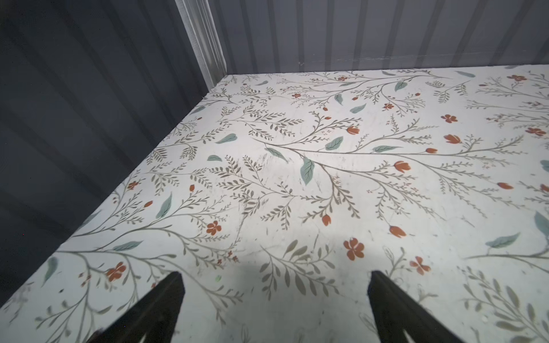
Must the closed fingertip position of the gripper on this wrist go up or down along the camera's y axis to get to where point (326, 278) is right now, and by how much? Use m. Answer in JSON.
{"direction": "down", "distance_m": 0.026}

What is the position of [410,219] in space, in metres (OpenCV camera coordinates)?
(0.117, 0.039, 0.166)

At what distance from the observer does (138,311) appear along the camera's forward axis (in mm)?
68

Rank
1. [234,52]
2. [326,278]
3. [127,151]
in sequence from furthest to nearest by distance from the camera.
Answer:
1. [234,52]
2. [127,151]
3. [326,278]

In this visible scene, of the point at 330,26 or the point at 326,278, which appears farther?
the point at 330,26

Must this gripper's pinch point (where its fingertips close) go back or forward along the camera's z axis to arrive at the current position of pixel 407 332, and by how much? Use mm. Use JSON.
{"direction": "back", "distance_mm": 27}

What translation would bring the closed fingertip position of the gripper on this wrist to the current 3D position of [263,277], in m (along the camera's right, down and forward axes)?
(-0.009, 0.028, 0.058)

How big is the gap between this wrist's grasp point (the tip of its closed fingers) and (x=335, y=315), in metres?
0.07

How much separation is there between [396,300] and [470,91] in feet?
1.12

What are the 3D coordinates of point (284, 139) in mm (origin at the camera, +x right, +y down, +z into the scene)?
(14, -41, 263)

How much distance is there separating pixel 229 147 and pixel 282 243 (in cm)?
15.2

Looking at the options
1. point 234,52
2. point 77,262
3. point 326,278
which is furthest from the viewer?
point 234,52

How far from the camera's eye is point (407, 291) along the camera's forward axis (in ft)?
0.44

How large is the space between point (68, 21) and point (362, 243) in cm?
40.2

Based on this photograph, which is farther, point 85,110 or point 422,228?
point 85,110

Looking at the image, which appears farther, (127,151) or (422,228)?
(127,151)

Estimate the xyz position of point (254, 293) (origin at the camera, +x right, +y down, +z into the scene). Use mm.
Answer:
(-15, 87, 147)

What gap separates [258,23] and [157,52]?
205 mm

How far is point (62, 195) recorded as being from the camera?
0.789ft

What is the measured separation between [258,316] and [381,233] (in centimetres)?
11.5

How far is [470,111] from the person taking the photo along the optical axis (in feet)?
0.80

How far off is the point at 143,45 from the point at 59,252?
302 mm

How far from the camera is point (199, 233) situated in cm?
18.7

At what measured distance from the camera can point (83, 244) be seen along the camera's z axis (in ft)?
0.65

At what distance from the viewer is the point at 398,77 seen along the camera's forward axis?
1.067 ft

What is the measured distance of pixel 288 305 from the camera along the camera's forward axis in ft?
0.45

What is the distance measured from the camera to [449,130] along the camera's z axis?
22.9 centimetres
